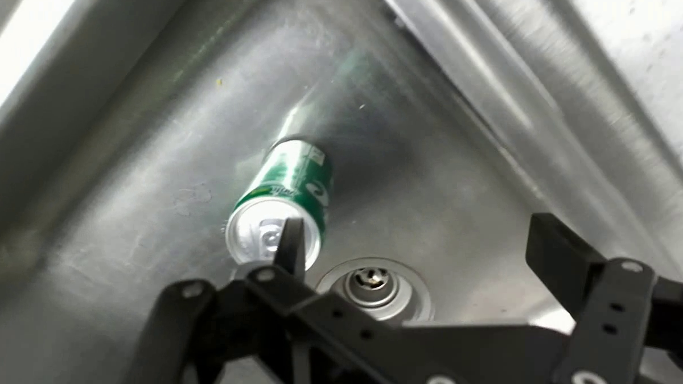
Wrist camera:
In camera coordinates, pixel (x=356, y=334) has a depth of 3.3 in.
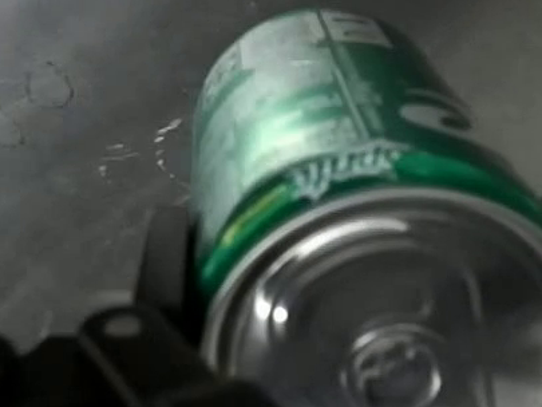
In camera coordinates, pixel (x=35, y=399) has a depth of 4.5 in.
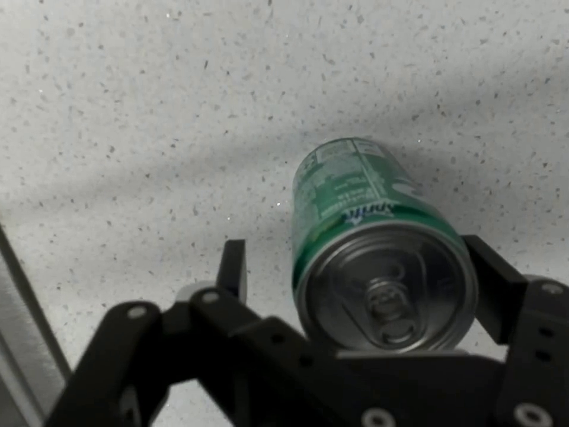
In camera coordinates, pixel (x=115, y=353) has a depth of 3.7 in.
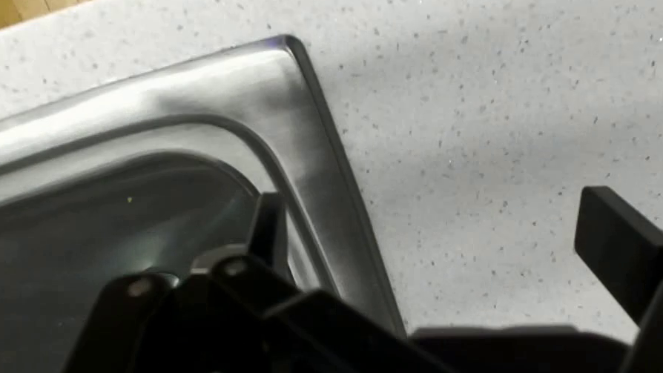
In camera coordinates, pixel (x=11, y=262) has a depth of 11.7 in.
